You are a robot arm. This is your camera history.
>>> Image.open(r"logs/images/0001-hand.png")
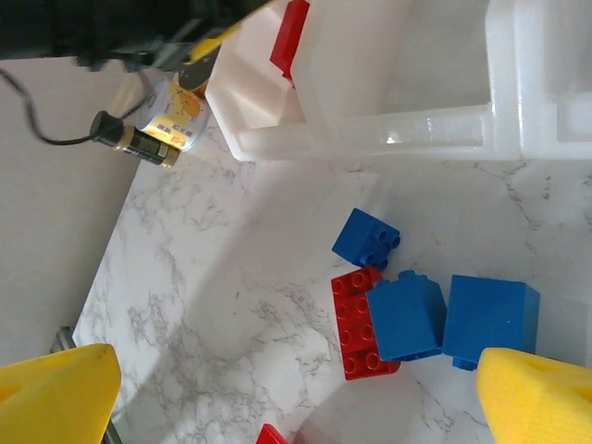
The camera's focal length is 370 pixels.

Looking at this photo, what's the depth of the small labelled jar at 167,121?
About 0.446 metres.

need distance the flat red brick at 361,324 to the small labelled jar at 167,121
Straight line: 0.354 metres.

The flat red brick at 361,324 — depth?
It's 0.217 metres away.

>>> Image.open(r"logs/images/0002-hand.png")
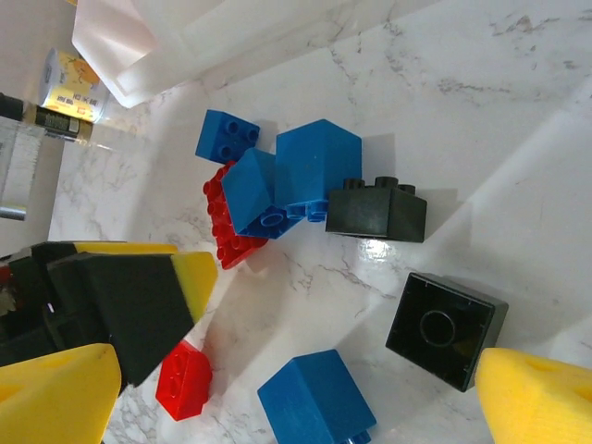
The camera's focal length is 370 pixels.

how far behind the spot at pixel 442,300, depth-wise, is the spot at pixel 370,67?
Estimated 0.061 metres.

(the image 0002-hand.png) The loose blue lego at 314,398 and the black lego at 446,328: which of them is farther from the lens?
The loose blue lego is farther.

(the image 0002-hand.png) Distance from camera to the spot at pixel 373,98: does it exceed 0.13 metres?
yes

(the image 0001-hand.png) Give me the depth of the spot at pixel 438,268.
About 0.215 metres.

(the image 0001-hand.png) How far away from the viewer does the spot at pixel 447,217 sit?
Maybe 0.220 metres.

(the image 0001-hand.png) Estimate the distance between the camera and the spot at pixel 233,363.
0.312 metres, roughly.

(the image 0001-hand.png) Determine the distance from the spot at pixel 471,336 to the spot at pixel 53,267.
I'd say 0.653 metres.

